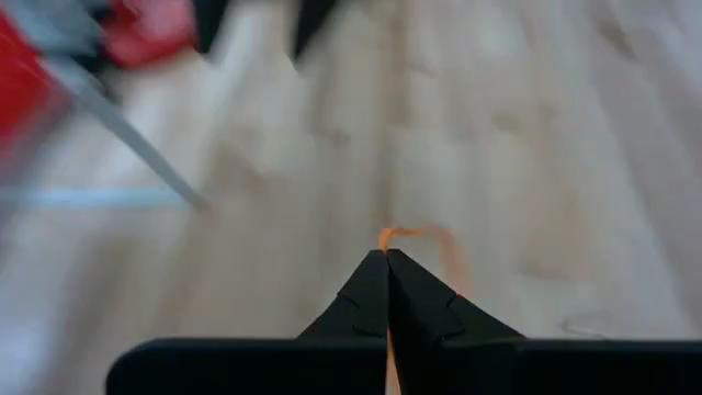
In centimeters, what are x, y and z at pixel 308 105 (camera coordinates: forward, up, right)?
(36.3, 9.7, -4.7)

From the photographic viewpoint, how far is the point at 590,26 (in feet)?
1.141

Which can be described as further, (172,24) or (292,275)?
(172,24)

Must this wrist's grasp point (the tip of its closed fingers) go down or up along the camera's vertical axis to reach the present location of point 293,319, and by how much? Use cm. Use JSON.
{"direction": "down", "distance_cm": 6.4}

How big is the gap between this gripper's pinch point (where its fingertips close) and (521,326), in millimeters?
158

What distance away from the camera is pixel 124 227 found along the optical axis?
324mm

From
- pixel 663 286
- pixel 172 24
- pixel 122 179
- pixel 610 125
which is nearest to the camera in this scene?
pixel 663 286

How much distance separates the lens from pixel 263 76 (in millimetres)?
404

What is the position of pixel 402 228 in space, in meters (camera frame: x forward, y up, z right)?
(0.271, -0.021, 0.036)

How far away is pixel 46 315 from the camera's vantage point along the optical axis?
28.9 cm

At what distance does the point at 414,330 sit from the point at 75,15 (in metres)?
0.622

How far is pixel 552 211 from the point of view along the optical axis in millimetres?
256

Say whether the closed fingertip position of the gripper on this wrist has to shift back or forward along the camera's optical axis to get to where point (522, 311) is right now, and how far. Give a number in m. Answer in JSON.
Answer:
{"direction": "forward", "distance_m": 0.116}

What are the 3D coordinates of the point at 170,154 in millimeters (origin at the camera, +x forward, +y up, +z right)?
(365, 49, -190)

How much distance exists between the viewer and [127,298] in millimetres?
283

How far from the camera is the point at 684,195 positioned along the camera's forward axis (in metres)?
0.244

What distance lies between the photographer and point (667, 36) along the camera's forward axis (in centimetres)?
32.3

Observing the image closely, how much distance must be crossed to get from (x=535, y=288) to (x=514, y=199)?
0.224ft

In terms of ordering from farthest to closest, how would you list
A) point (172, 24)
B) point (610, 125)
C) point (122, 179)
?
1. point (172, 24)
2. point (122, 179)
3. point (610, 125)

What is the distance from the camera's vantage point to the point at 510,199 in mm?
267

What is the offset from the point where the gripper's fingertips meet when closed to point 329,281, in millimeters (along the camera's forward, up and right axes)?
(151, -40, -28)

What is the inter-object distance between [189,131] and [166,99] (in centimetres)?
7.4

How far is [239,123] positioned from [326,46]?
13.8cm

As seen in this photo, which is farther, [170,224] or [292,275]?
[170,224]

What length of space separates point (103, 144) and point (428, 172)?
357 mm

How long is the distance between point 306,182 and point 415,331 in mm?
249

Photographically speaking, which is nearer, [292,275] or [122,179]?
[292,275]
